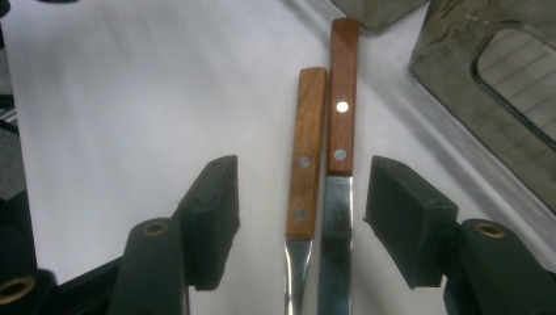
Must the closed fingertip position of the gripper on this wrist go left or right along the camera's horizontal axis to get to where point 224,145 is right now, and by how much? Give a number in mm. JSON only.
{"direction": "left", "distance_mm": 40}

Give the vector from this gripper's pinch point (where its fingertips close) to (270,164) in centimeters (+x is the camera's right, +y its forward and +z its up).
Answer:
(-1.3, 4.8, 0.2)

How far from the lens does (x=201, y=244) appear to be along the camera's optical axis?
0.070 m

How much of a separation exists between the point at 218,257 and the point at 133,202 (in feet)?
0.375

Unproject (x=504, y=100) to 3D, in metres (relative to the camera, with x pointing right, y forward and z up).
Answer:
(0.094, 0.118, 0.024)

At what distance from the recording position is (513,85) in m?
0.111

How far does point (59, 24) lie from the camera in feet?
0.762

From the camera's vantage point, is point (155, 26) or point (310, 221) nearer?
point (310, 221)

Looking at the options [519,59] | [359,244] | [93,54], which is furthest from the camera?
[93,54]

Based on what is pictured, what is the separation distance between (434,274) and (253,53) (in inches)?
6.51

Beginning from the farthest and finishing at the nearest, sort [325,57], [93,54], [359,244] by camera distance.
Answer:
[93,54]
[325,57]
[359,244]

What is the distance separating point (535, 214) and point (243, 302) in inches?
5.60

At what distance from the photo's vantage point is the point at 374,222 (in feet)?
0.312

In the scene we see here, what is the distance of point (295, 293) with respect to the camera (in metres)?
0.133

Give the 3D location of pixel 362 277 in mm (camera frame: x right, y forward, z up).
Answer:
(40, 133, -56)

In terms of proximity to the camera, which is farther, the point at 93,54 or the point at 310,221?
the point at 93,54

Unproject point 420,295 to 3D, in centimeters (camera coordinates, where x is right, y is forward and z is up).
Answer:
(6.4, 12.6, -6.2)

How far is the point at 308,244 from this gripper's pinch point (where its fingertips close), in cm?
4.0

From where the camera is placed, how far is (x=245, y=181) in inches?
6.27

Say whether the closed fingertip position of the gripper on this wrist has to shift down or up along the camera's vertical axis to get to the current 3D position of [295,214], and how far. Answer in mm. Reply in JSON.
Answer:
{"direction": "down", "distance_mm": 20}

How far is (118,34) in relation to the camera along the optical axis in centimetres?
21.8

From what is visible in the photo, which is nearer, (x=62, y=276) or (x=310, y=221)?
(x=310, y=221)

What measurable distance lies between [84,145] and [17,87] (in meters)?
0.087

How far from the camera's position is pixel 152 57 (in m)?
0.204

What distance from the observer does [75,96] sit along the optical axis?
20.2cm

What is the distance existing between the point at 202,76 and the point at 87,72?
9.2 centimetres

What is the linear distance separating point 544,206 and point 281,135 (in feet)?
0.428
